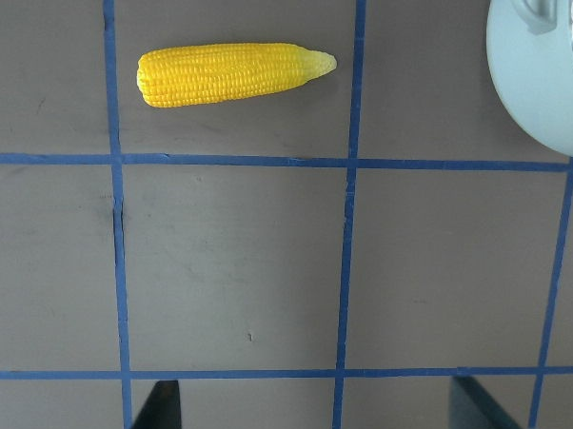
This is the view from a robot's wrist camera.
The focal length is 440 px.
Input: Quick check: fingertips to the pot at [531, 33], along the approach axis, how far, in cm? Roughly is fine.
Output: 20cm.
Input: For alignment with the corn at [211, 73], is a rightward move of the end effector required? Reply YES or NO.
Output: NO.
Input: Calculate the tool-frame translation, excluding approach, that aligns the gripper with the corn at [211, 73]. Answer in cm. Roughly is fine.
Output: 7cm left; 17cm up.
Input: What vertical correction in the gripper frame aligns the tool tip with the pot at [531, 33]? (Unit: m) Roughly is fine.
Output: 0.19m up.
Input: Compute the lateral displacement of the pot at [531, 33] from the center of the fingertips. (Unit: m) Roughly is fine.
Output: 0.19m right.
